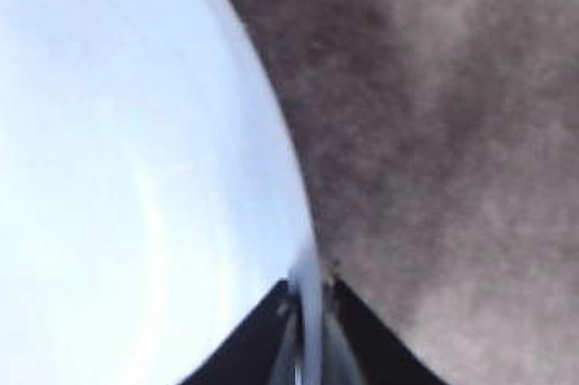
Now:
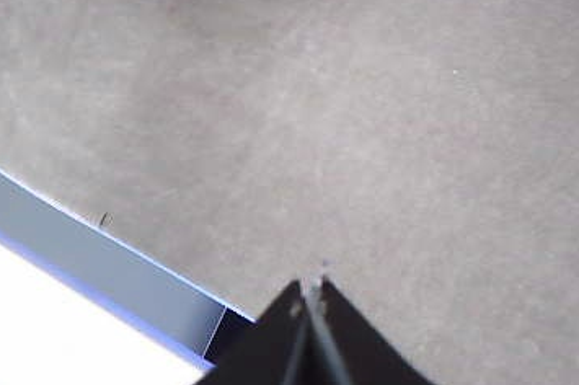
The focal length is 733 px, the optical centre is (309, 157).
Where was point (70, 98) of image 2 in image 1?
out of view
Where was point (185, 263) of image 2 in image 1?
out of view
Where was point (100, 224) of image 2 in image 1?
out of view
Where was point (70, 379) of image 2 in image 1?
out of view
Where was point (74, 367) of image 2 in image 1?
out of view
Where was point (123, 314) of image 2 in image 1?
out of view
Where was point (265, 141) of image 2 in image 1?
out of view
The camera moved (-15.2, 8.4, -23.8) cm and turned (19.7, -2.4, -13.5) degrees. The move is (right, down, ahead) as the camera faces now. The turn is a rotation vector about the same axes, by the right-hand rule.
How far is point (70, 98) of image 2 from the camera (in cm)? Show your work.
Match in image 1: out of view, so can't triangulate
Estimated depth ≈ 48.8 cm
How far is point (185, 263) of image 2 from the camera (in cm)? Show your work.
Match in image 1: out of view, so can't triangulate
Estimated depth ≈ 43.8 cm
